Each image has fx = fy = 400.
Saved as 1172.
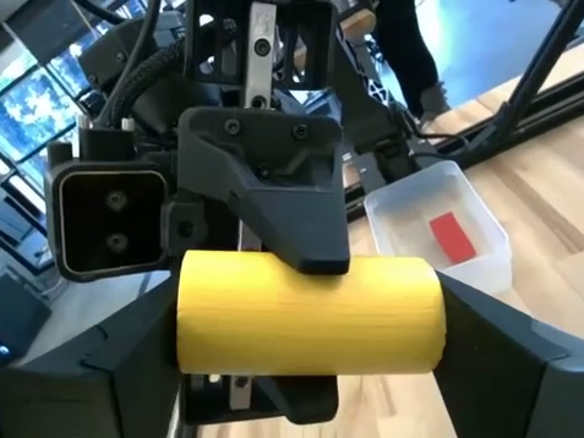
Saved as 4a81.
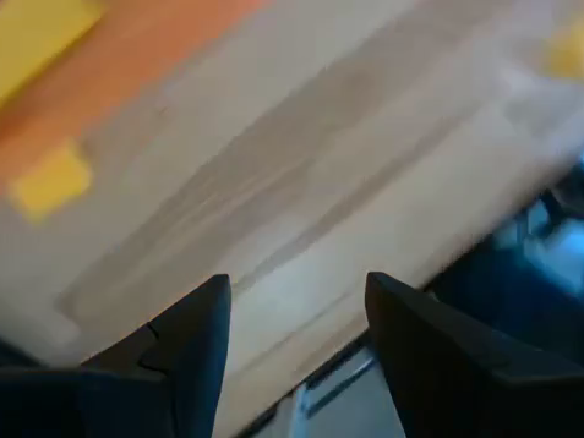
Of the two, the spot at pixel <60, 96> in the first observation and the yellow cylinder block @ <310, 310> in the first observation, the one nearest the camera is the yellow cylinder block @ <310, 310> in the first observation.
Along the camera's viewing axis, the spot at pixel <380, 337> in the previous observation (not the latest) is 0.09 m out.
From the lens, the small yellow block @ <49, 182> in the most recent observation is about 0.18 m away.
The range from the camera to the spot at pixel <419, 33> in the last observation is 0.28 m.
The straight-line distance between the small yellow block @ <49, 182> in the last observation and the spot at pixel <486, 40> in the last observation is 0.32 m.
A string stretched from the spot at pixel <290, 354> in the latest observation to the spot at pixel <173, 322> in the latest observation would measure 0.30 m.
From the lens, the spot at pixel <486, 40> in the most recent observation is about 0.31 m away.
